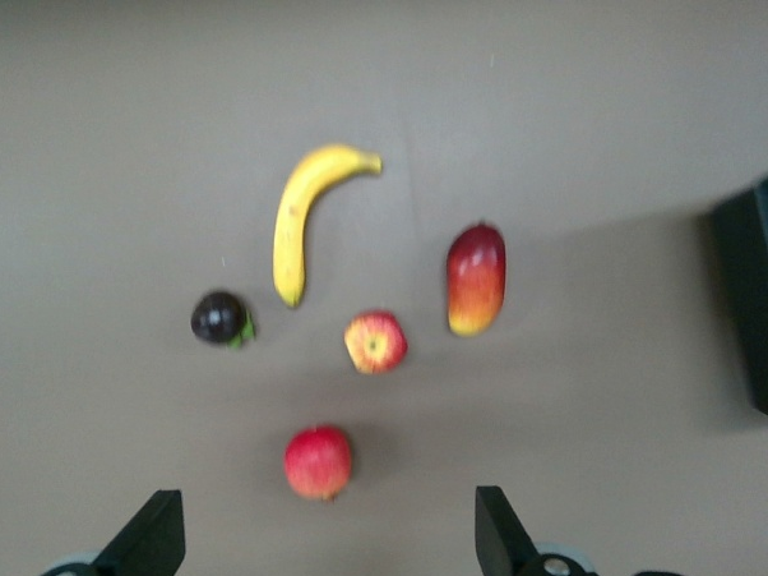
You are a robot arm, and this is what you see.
Is the dark purple fruit located at (222,317) still farther away than 27 centimetres along the line the tool tip is pointing? Return a boolean.
Answer: True
Is the apple rightward of where the gripper currently is? Return a boolean.
Answer: True
move needed by the fingertips to reach the banana, gripper frame
Measure in cm.
Answer: 6.2 centimetres to the left, 13.0 centimetres up and 37.8 centimetres forward in the gripper frame.
gripper pushed 90 centimetres where it points... still short of the larger all-red round fruit located at (318,462)? Return a boolean.
Answer: False
How would the gripper need to translate, in its own coordinates, for its tips to touch the red-orange mango, in cm?
Answer: Estimate: 12.6 centimetres to the right, 6.5 centimetres up and 35.5 centimetres forward.
